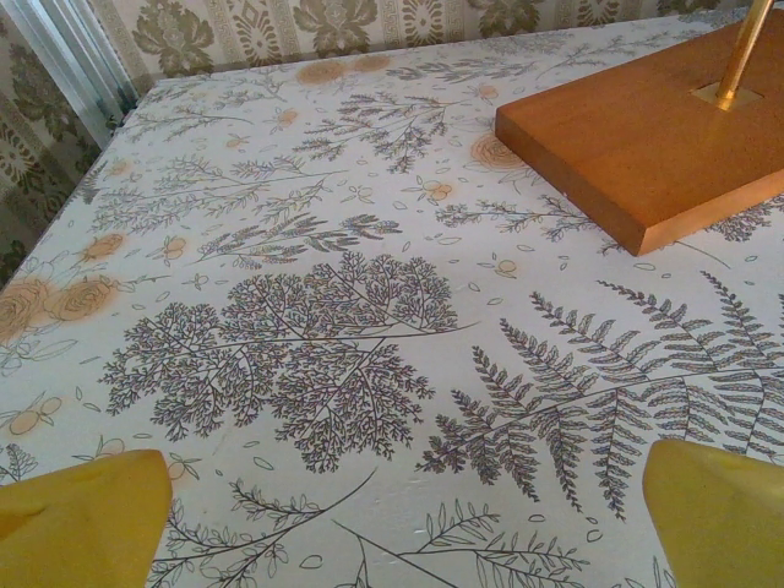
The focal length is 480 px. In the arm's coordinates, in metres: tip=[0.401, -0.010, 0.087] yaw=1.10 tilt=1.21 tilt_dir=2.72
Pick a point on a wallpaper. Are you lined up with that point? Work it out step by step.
Wallpaper: pixel (47, 150)
Going straight down, the gripper lands at: (432, 564)
Error right in the image ≈ -0.294 m
Error up in the image ≈ 0.306 m
Image right, in the arm's axes = (cos(yaw), sin(yaw)) = (cos(1.10), sin(1.10)) = (0.454, 0.891)
Image up, in the arm's axes = (-sin(yaw), cos(yaw)) = (-0.891, 0.454)
Move = error right * image right + error up * image up = -0.294 * (0.454, 0.891) + 0.306 * (-0.891, 0.454) = (-0.406, -0.123) m
New position = tip + move = (0.401, -0.010) + (-0.406, -0.123) = (-0.005, -0.133) m
Distance to move = sqrt((-0.406)^2 + (-0.123)^2) = 0.424 m
Lined up (within 0.02 m)? 0.424 >= 0.02, so no
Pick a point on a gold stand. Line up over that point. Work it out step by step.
Gold stand: pixel (657, 143)
Going straight down, the gripper lands at: (432, 564)
Error right in the image ≈ 0.122 m
Error up in the image ≈ 0.175 m
Image right, in the arm's axes = (cos(yaw), sin(yaw)) = (cos(1.10), sin(1.10)) = (0.454, 0.891)
Image up, in the arm's axes = (-sin(yaw), cos(yaw)) = (-0.891, 0.454)
Move = error right * image right + error up * image up = 0.122 * (0.454, 0.891) + 0.175 * (-0.891, 0.454) = (-0.101, 0.188) m
New position = tip + move = (0.401, -0.010) + (-0.101, 0.188) = (0.300, 0.178) m
Distance to move = sqrt((-0.101)^2 + 0.188^2) = 0.213 m
Lined up already (within 0.02 m)? 0.213 >= 0.02, so no
